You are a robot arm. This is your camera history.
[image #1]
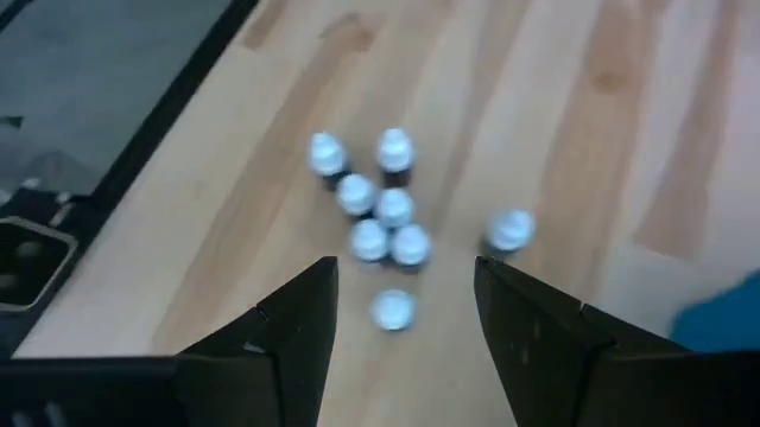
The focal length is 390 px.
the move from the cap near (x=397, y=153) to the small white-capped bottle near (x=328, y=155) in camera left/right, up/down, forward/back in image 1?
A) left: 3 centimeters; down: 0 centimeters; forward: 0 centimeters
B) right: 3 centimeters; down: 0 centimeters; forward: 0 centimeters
A) left: 3 centimeters; down: 0 centimeters; forward: 0 centimeters
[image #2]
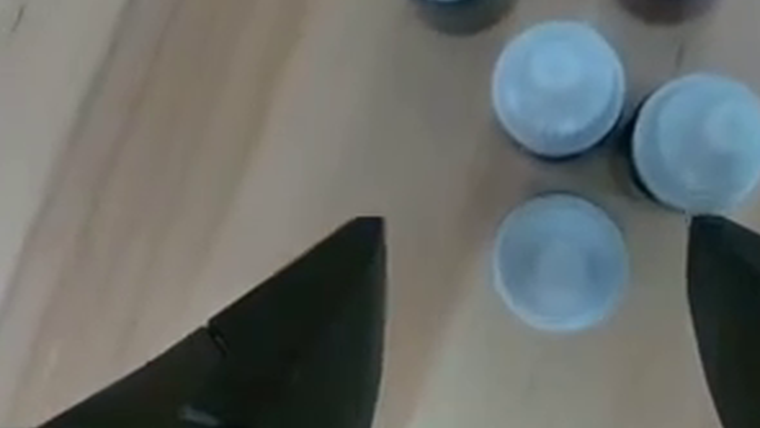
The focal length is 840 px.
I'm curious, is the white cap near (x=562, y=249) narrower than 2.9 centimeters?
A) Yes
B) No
A) Yes
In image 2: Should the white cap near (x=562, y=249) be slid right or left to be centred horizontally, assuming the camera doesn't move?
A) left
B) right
A) left
